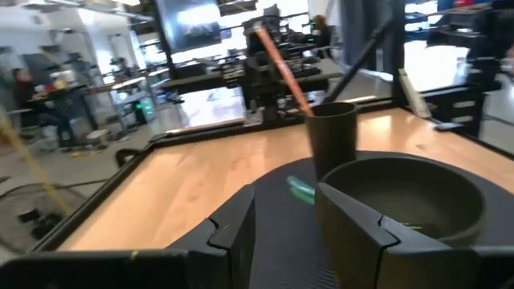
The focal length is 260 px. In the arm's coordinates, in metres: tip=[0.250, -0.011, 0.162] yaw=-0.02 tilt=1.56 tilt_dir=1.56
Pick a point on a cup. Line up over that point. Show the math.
Cup: at (332, 123)
Going straight down, the gripper lands: below the picture
Offset right in the picture ≈ 0.077 m
Offset up in the picture ≈ 0.233 m
Picture right, in the arm's axes = (cos(yaw), sin(yaw)) = (cos(-0.02), sin(-0.02)) = (1.000, -0.020)
Picture up, in the arm's axes = (-sin(yaw), cos(yaw)) = (0.020, 1.000)
Move = offset right × picture right + offset up × picture up = 0.077 × (1.000, -0.020) + 0.233 × (0.020, 1.000) = (0.082, 0.231) m
New position = tip + move = (0.250, -0.011) + (0.082, 0.231) = (0.332, 0.220) m
Length of the move = √(0.082² + 0.231²) = 0.245 m
Lined up before moving (within 0.02 m)? 0.245 ≥ 0.02, so no
